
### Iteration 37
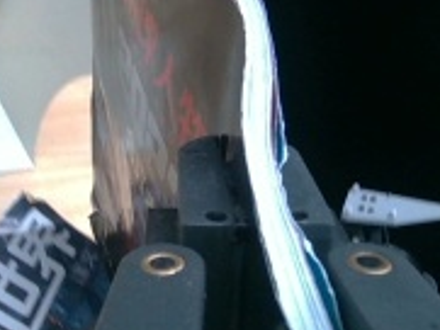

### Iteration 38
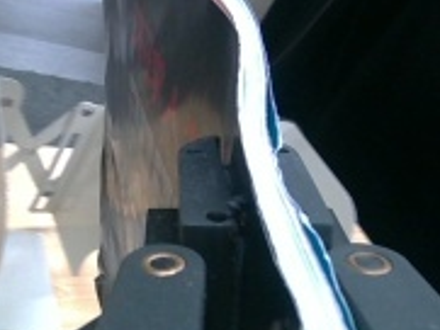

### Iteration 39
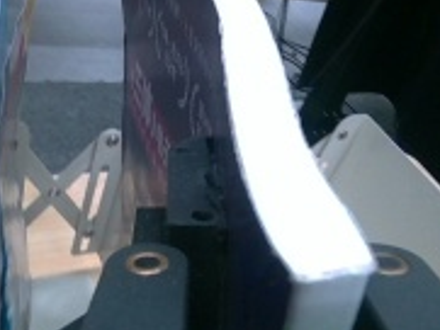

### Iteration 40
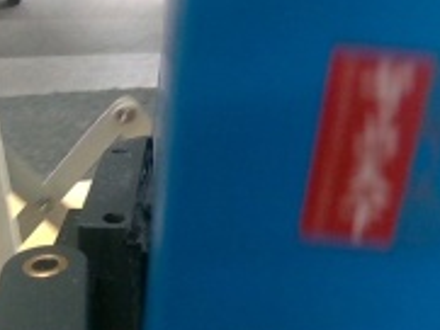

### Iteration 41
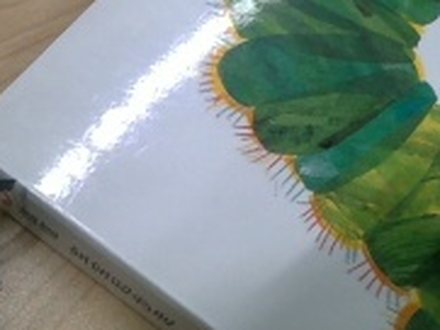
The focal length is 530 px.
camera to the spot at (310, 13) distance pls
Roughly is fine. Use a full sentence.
The estimated depth of the spot at (310, 13) from the camera is 11 centimetres.
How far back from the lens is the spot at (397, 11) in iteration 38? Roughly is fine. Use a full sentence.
The picture puts the spot at (397, 11) in iteration 38 at a depth of 167 centimetres.
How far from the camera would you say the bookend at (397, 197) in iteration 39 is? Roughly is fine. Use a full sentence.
The scene depth at the bookend at (397, 197) in iteration 39 is 43 centimetres.
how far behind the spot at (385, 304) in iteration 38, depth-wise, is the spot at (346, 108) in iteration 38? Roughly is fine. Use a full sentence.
Relative to the camera, the spot at (346, 108) in iteration 38 is deeper than the spot at (385, 304) in iteration 38 by 171 centimetres.
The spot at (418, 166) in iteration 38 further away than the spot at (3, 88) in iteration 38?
Yes
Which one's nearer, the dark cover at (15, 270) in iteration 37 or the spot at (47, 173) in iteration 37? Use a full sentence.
Of the two, the dark cover at (15, 270) in iteration 37 and the spot at (47, 173) in iteration 37, the one nearest the camera is the dark cover at (15, 270) in iteration 37.
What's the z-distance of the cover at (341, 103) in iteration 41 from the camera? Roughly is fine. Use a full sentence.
Along the camera's viewing axis, the cover at (341, 103) in iteration 41 is 10 centimetres out.
